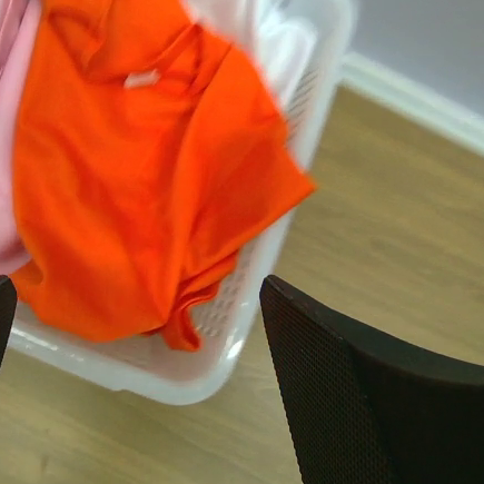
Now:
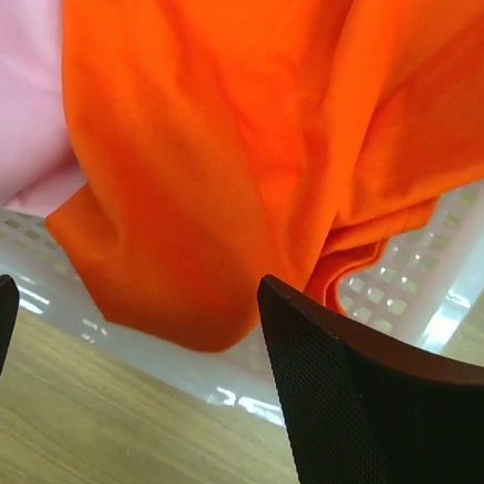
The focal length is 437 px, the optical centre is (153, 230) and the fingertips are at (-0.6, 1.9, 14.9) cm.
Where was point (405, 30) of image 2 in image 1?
[210, 164]
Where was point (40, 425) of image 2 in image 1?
out of view
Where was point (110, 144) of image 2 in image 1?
[42, 233]
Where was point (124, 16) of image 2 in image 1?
[48, 165]
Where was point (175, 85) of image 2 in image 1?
[79, 201]
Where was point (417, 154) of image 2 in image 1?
[223, 228]
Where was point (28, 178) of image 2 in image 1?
out of view
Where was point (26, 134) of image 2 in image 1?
out of view
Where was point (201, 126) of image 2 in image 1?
[95, 222]
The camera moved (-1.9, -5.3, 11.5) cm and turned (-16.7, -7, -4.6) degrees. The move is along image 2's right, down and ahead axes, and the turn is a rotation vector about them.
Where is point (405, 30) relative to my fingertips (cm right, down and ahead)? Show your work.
In image 1: (210, 164)
Lens distortion: small
Corrected for the turn = (210, 164) rotated by (16.7, 7, 4.6) degrees = (285, 28)
Parallax in x = 285 - 405 = -120 px
Pixels from centre = 285 - 153 = 132 px
Depth = (focal length * move right - pixels from centre * move ahead) / parallax = (437 * (-1.9) - 132 * 11.5) / (-120) = (-830.3 - 1518) / (-120) = -2348.3 / (-120) = 19.6 cm
Right of the camera ≈ 11.5 cm
Down from the camera ≈ -9.1 cm
From the fingertips = (right, down, depth) - fingertips = (11.5, -9.1, 19.6) - (-0.6, 1.9, 14.9) = (12.1, -11.0, 4.7) cm
Would closing now pinch that exact spot? no
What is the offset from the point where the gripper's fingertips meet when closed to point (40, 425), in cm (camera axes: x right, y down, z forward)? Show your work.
In image 1: out of view, so can't triangulate
Estimated depth ≈ 28.9 cm
Right of the camera = (x - centre x) * depth / focal length = (40 - 153) * 28.9 / 437 = -7.5 cm
Down from the camera = (y - centre y) * depth / focal length = (425 - 230) * 28.9 / 437 = 12.9 cm
From the fingertips = (right, down, depth) - fingertips = (-7.5, 12.9, 28.9) - (-0.6, 1.9, 14.9) = (-6.9, 11.0, 14.0) cm
Would closing now pinch that exact spot? no
